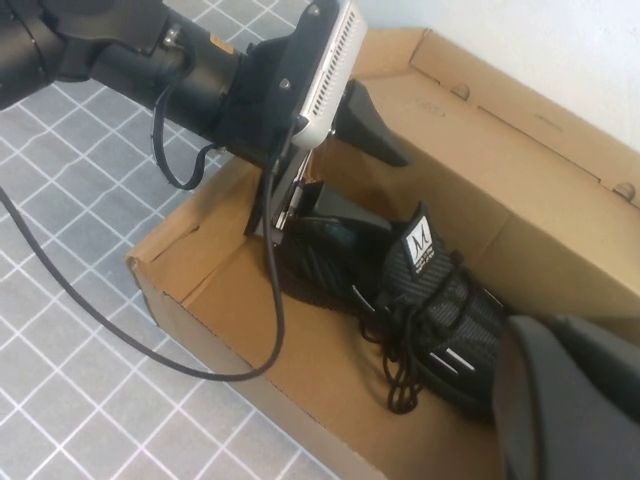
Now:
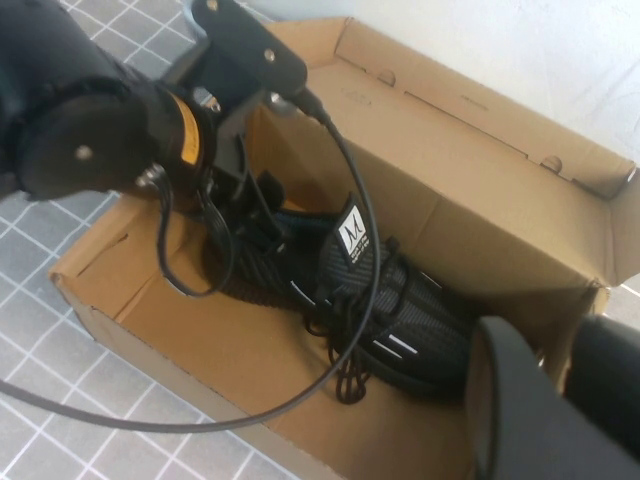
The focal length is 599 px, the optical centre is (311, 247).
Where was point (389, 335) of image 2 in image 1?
[447, 349]
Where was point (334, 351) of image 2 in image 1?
[388, 359]
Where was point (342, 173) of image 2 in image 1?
[411, 183]
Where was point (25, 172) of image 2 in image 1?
moved
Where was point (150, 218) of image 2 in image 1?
[221, 212]
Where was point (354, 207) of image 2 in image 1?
[423, 217]
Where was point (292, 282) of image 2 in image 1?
[353, 286]
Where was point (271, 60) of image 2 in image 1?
moved
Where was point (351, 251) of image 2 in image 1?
[416, 261]
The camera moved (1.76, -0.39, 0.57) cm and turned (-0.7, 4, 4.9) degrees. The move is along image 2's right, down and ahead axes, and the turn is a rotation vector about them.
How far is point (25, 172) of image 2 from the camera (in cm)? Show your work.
Same point in image 1: it moved, so can't triangulate
Depth by eye ≈ 22.4 cm
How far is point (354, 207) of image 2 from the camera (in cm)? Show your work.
Same point in image 1: (423, 217)
Lens distortion: small
Corrected for the turn = (423, 217) rotated by (0.7, -4, -4.9) degrees = (377, 202)
Shift in x = 377 - 354 = 23 px
Pixels from centre = 377 - 311 = 66 px
Depth = (focal length × move right - pixels from centre × move ahead) / shift = (599 × 1.76 - 66 × 0.57) / 23 = (1054.24 - 37.62) / 23 = 1016.62 / 23 = 44.2 cm
